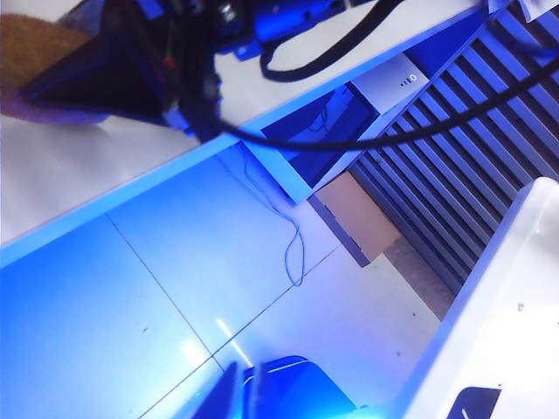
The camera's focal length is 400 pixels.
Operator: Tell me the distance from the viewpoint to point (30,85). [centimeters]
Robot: Somewhere near 18.4 centimeters.
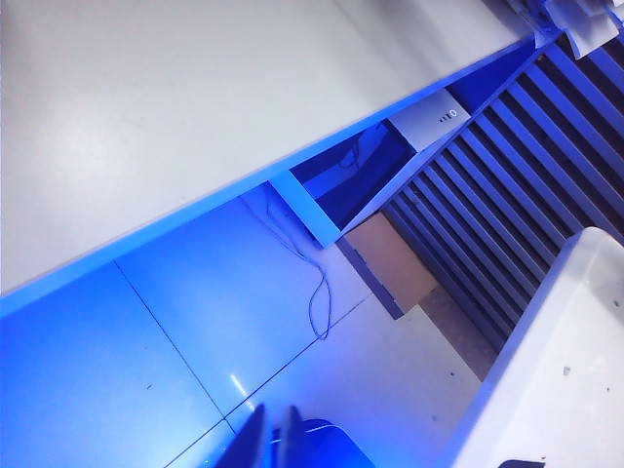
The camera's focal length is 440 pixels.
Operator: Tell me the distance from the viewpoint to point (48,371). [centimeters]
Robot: Somewhere near 82.0 centimeters.
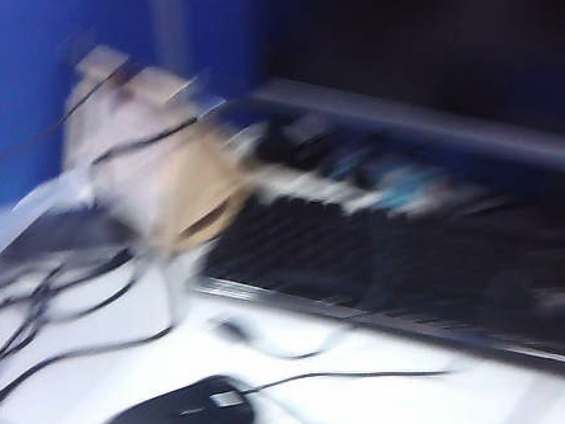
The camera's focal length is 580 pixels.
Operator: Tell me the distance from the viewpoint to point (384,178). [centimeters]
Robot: Somewhere near 58.8 centimeters.
